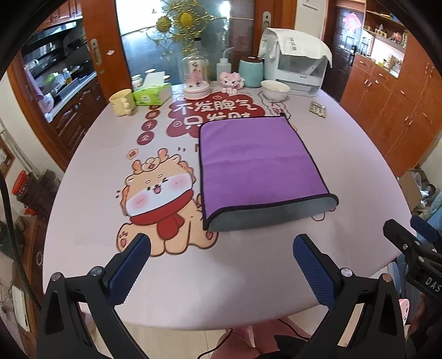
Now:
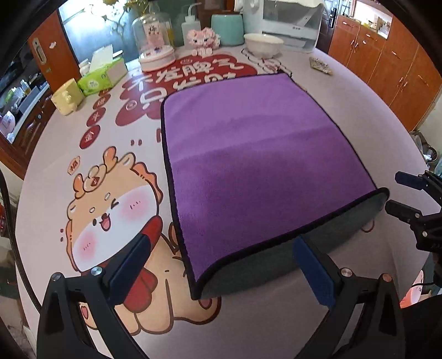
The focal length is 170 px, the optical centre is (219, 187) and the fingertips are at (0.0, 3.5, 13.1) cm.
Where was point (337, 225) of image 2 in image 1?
[291, 207]
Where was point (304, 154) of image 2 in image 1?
[282, 169]
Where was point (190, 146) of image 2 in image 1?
[215, 156]
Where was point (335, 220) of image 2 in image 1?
[293, 204]
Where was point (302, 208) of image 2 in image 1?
[273, 195]
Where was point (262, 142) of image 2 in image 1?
[258, 160]
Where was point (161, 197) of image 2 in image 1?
[195, 180]
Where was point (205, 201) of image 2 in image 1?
[219, 185]
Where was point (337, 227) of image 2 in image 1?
[292, 208]
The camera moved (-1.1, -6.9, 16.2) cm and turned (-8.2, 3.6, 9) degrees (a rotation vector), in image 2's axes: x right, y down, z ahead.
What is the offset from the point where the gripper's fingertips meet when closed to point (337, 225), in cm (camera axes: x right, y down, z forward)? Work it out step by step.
Match in image 1: (291, 207)
Lens distortion: too large to triangulate
Depth ≈ 15.7 cm
Right of the camera ≈ 13.4 cm
Down from the camera ≈ 4.4 cm
Offset = (right, down, depth) - fingertips = (13.4, 4.4, 15.7) - (0.0, 3.5, 13.1) = (13.4, 0.9, 2.6) cm
Is that point where the fingertips would close? no
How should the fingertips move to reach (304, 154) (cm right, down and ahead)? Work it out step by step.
Match in image 1: (282, 169)
Lens distortion: too large to triangulate
Depth ≈ 21.2 cm
Right of the camera ≈ 11.8 cm
Down from the camera ≈ -4.5 cm
Offset = (right, down, depth) - fingertips = (11.8, -4.5, 21.2) - (0.0, 3.5, 13.1) = (11.8, -8.0, 8.1) cm
Is that point where the fingertips would close? no
